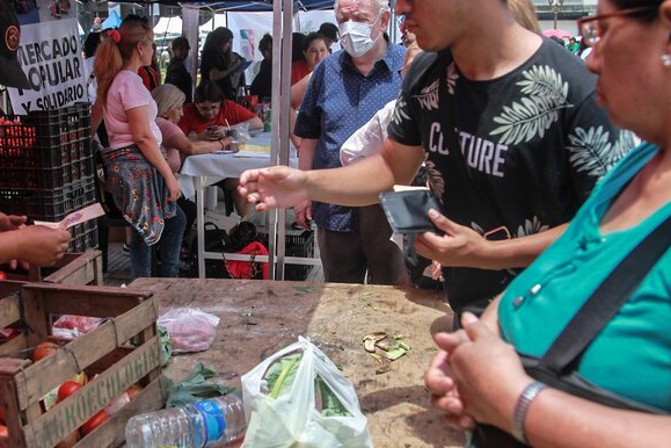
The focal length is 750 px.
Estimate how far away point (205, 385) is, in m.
2.494
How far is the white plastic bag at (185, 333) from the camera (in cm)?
296.1
